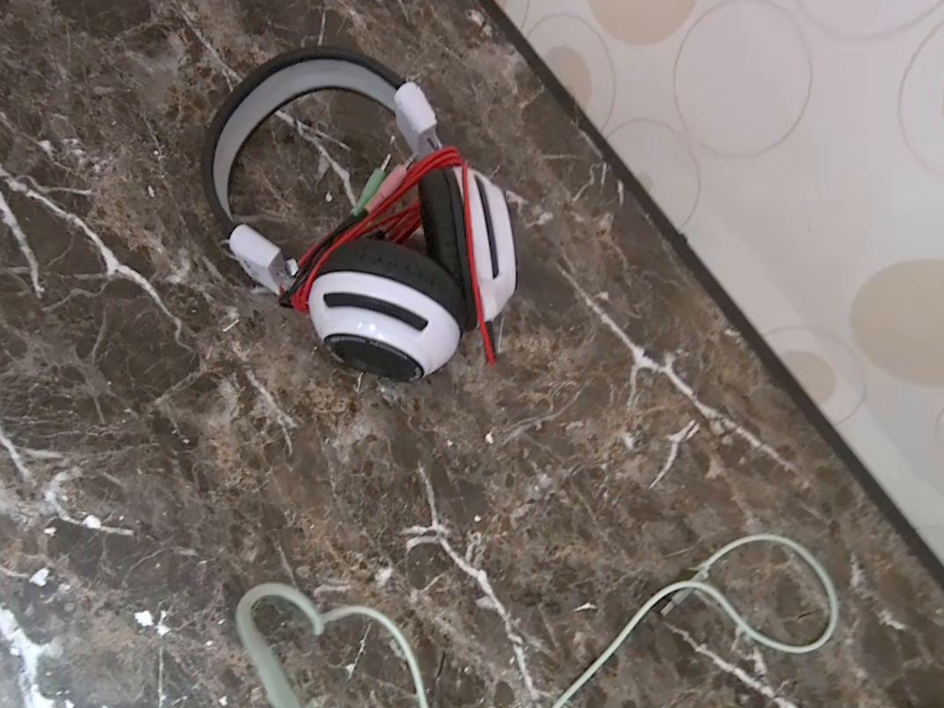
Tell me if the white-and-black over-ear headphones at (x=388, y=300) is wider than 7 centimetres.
Yes.
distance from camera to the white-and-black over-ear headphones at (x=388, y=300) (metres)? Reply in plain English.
Seen from the camera, the white-and-black over-ear headphones at (x=388, y=300) lies at a depth of 0.335 metres.
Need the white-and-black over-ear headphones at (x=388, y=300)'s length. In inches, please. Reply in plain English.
A ruler laid along the white-and-black over-ear headphones at (x=388, y=300) would read about 9.0 inches.
